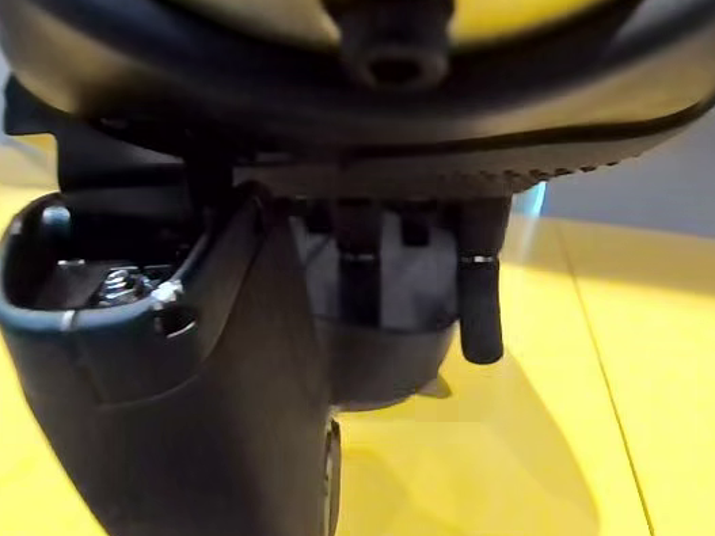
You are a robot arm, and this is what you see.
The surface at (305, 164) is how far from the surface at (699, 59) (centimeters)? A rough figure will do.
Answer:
5
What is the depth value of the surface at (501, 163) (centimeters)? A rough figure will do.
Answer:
6
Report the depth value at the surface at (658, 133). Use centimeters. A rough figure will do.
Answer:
6
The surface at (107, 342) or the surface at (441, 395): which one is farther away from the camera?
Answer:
surface at (441, 395)
